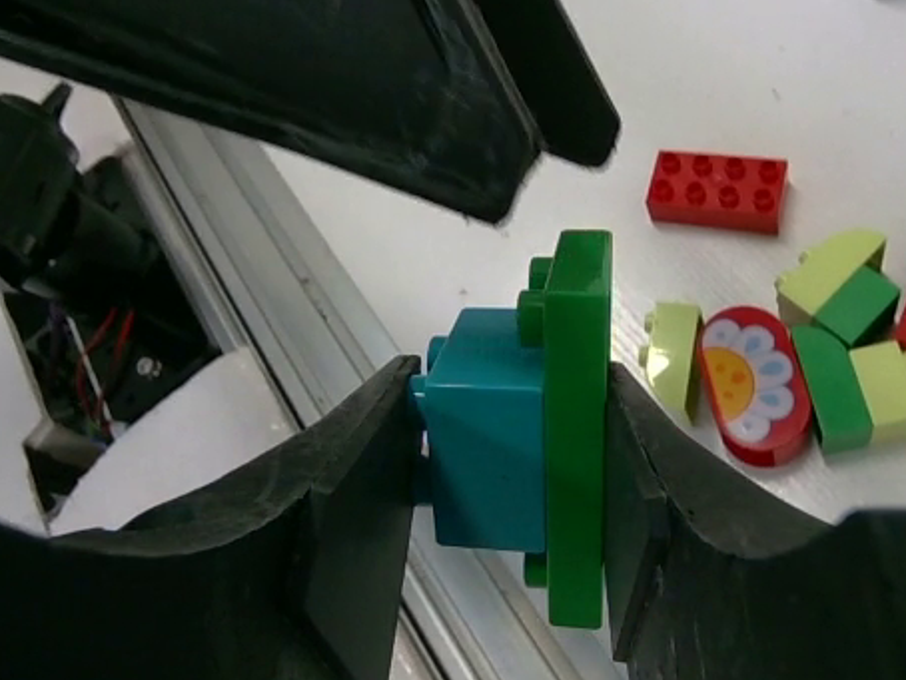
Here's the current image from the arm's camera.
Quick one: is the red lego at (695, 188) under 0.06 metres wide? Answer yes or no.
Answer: Yes.
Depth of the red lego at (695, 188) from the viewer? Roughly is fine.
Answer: Around 0.38 metres.
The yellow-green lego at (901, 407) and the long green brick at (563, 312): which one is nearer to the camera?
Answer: The long green brick.
